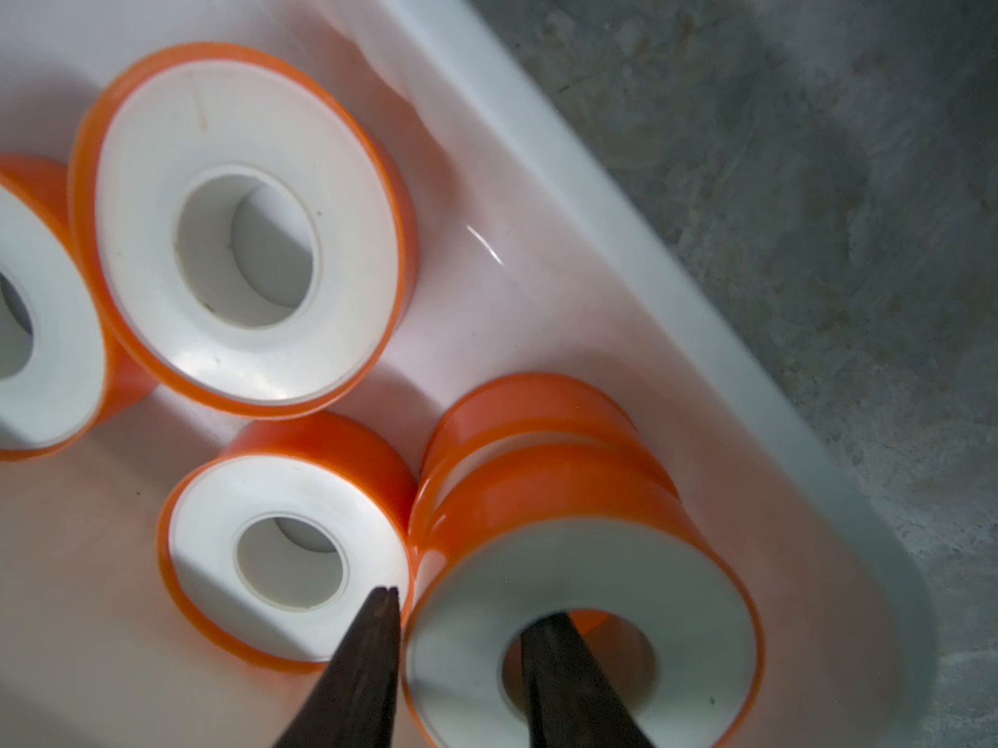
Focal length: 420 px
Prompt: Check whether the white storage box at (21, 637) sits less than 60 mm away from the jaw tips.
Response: No

